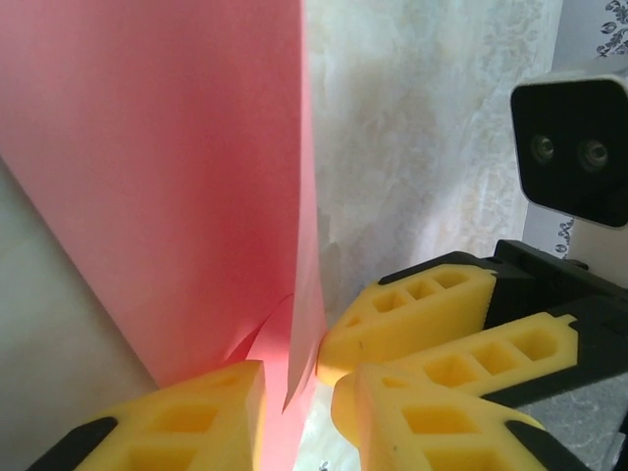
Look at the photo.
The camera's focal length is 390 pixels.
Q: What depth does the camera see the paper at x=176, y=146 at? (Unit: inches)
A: 3.2 in
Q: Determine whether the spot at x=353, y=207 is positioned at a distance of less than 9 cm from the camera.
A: No
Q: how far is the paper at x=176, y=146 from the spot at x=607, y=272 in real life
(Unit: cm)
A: 12.6 cm
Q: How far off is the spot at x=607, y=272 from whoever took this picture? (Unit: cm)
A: 11.5 cm
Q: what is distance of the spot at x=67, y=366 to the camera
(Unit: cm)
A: 7.2 cm
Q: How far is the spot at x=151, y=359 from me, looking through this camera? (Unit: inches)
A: 3.3 in
